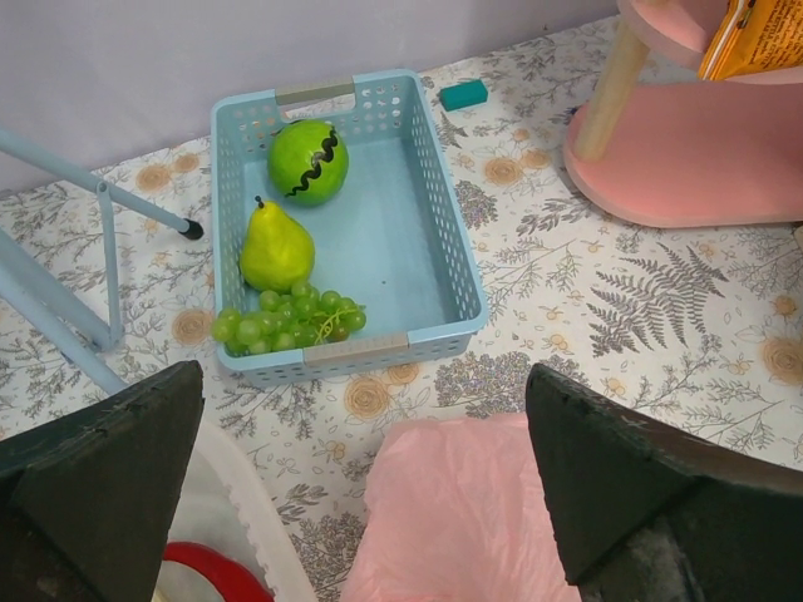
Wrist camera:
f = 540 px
> Which way should I jog the tool to line it up with the pear at (277, 243), left or right?
The pear at (277, 243) lies to the gripper's left.
> What left-right shift would put the TCP in line with the pink bag at (463, 488)?
The arm's lateral step to align the jaws with the pink bag at (463, 488) is 51 mm right.
> Tell me whether the jaws would still fall short of the pear at (277, 243) once pushed 100 mm along their axis.
yes
> If I'm looking through this camera, how far away is the pink bag at (463, 488)?
Measured from the camera, the pink bag at (463, 488) is 275 mm away.
> Side offset from my fingertips to the blue basket at (397, 262)?
I need to move sideways to line up with the blue basket at (397, 262), and the move is 30 mm right.
> For this image, determine the depth of the blue basket at (397, 262).
The depth of the blue basket at (397, 262) is 530 mm.
